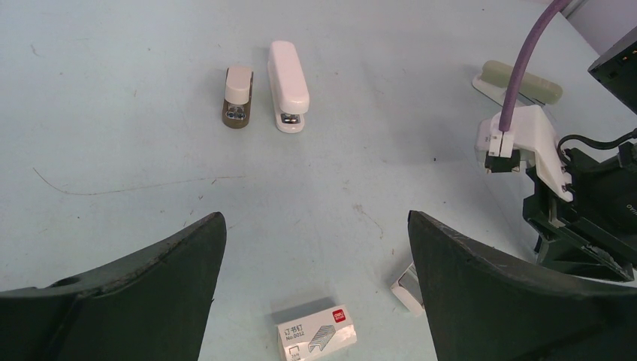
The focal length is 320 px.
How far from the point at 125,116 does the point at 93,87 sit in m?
0.048

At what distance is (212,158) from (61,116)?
0.137 m

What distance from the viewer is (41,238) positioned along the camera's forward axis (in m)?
0.234

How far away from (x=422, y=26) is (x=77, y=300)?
576 mm

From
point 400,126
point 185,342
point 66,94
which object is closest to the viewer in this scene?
point 185,342

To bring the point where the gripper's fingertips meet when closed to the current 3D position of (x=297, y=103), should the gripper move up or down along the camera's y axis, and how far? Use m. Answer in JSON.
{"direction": "up", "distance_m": 0.092}

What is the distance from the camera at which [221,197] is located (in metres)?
0.285

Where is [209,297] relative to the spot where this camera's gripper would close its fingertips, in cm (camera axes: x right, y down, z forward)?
(-4.2, 2.8, -2.3)

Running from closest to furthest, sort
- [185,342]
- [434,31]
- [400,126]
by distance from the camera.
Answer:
[185,342] → [400,126] → [434,31]

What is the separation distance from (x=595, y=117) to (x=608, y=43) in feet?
0.886

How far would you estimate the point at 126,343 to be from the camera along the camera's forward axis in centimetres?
7.3

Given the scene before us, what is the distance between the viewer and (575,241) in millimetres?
259

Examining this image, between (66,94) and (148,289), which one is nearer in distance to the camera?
(148,289)

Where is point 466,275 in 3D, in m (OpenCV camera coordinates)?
(0.041, 0.027, 0.091)

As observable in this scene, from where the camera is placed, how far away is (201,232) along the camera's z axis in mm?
118

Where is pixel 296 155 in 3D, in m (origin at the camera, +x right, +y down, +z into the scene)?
(-0.024, -0.027, 0.328)

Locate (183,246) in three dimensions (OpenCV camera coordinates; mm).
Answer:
(-44, 21, 103)

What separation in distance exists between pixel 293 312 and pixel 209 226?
0.151 meters

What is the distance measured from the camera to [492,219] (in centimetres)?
34.9

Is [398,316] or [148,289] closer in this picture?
[148,289]

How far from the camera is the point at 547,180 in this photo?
0.249 m

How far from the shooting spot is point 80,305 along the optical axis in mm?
59

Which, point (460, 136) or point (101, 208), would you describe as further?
point (460, 136)

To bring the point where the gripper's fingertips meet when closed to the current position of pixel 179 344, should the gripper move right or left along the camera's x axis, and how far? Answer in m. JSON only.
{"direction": "left", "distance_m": 0.042}

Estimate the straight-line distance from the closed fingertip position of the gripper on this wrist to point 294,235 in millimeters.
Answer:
140

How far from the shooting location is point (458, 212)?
34.3cm
